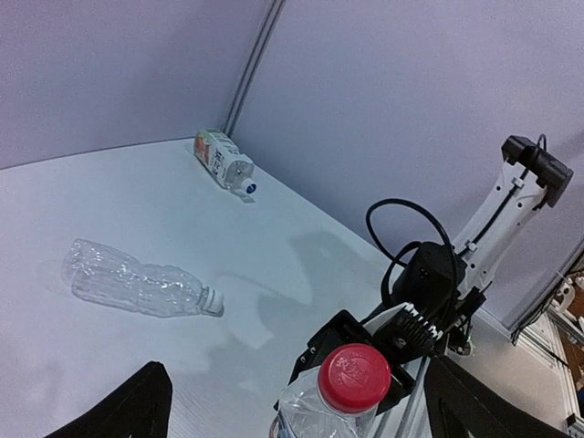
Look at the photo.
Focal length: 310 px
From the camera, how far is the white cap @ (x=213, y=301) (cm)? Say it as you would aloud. forty centimetres
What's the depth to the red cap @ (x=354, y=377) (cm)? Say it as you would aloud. twelve centimetres
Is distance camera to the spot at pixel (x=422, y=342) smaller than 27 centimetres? yes
